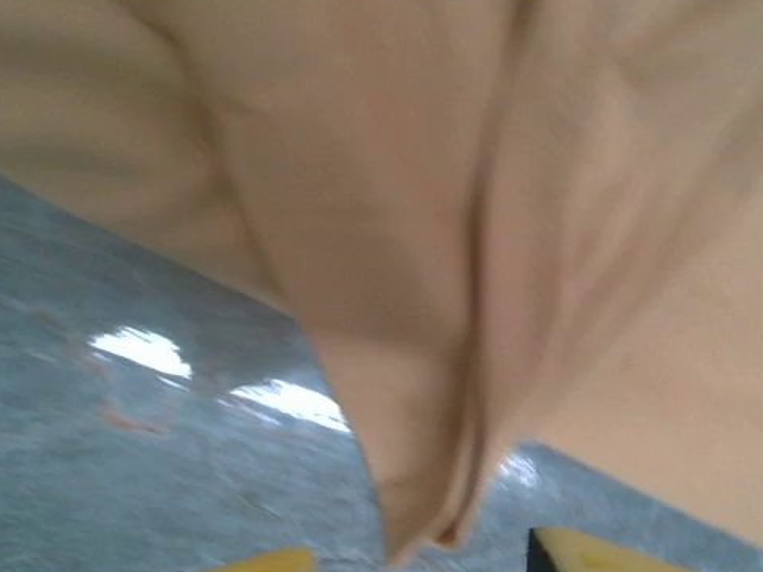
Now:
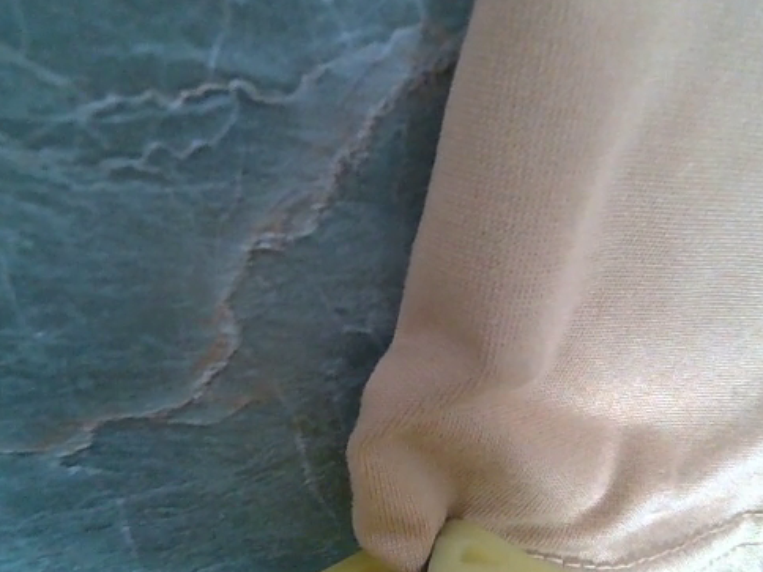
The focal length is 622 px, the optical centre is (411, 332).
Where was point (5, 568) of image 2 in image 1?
[602, 518]
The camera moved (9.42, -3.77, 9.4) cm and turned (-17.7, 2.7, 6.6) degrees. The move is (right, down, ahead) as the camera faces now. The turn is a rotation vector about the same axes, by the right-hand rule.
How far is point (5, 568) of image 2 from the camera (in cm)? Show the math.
Match in image 1: (602, 518)
Lens distortion: small
With the camera's turn undone = (602, 518) rotated by (17.7, -2.7, -6.6) degrees = (572, 300)
Disparity in x = 572 - 5 = 567 px
Pixels from centre = 572 - 411 = 161 px
Depth = (focal length * move right - pixels from centre * move ahead) / disparity = (622 * 9.42 - 161 * 9.4) / 567 = (5859.24 - 1513.4) / 567 = 4345.84 / 567 = 7.7 cm
